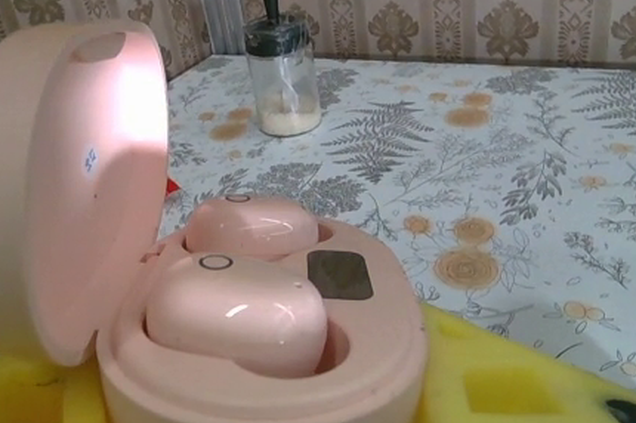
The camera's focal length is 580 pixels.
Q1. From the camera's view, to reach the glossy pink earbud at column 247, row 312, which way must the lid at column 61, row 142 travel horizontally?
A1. right

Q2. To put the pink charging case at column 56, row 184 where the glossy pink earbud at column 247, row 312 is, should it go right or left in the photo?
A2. right

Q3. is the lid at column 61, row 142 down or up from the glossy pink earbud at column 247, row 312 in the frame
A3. up

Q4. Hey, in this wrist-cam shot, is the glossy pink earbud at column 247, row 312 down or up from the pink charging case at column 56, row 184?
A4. down

